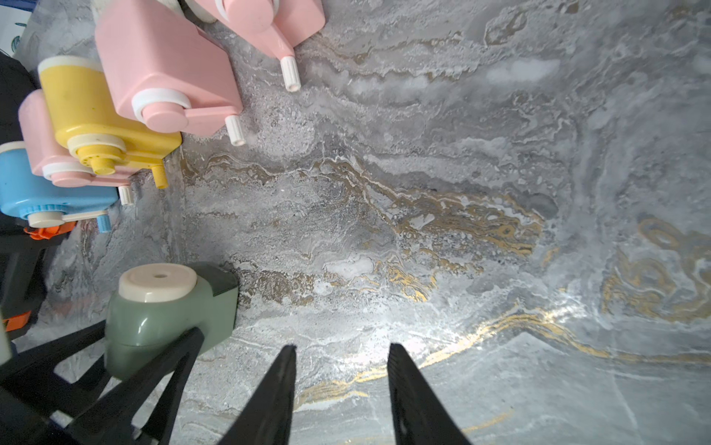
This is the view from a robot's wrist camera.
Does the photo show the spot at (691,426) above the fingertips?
nope
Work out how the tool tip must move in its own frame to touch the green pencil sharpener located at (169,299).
left by 13.2 cm / down by 4.6 cm / forward by 7.7 cm
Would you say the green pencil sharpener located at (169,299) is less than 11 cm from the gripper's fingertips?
nope
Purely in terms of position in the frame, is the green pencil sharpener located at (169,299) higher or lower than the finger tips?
higher
